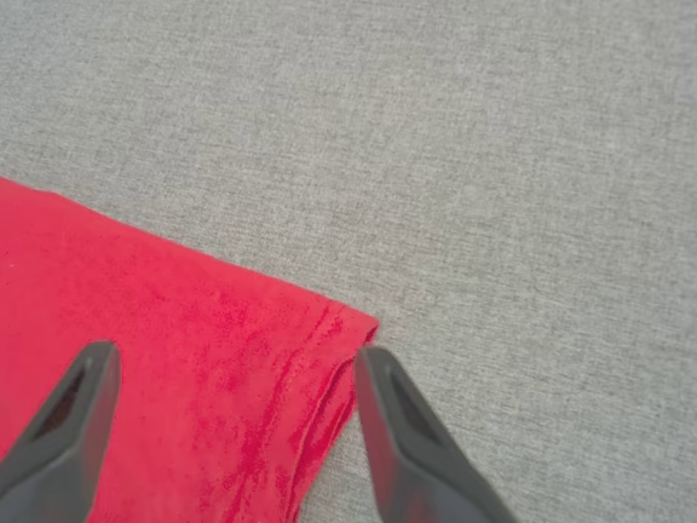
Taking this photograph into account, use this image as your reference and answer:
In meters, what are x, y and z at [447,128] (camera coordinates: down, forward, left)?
(-0.051, 0.248, -0.036)

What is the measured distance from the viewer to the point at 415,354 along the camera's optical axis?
0.696 feet

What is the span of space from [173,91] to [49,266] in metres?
0.10

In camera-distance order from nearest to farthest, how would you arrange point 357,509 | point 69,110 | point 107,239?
point 357,509 < point 107,239 < point 69,110

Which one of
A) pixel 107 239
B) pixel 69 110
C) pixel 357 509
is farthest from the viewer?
pixel 69 110

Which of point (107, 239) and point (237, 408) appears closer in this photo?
point (237, 408)

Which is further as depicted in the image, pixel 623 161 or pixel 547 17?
pixel 547 17

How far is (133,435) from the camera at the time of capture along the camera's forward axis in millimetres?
196

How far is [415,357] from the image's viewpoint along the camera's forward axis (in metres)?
0.21

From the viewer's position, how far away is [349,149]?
0.25 metres

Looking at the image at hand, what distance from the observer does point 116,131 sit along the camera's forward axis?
0.835 ft

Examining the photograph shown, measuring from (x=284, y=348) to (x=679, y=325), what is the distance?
12.6cm

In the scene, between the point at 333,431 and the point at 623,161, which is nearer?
the point at 333,431

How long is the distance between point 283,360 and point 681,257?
13.7 centimetres

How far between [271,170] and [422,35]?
0.09 metres

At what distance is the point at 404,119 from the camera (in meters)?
0.25

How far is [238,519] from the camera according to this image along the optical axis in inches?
7.36

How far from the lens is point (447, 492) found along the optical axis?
81mm

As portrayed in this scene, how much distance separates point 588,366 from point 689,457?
0.122ft

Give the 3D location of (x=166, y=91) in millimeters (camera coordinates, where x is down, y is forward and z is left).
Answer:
(-77, 263, 81)

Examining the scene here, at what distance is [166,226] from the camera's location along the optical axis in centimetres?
23.4

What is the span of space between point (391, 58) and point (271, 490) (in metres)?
0.18

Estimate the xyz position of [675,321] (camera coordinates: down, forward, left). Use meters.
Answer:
(0.020, 0.215, -0.103)
